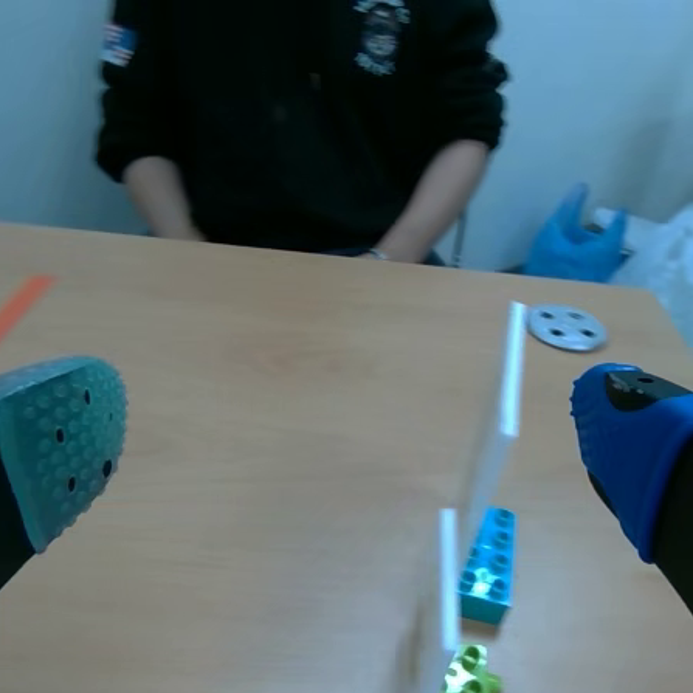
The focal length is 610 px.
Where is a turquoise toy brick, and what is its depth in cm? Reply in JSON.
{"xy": [486, 580], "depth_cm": 32.7}
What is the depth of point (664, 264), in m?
1.846
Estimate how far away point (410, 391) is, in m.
0.483
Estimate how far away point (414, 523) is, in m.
0.380
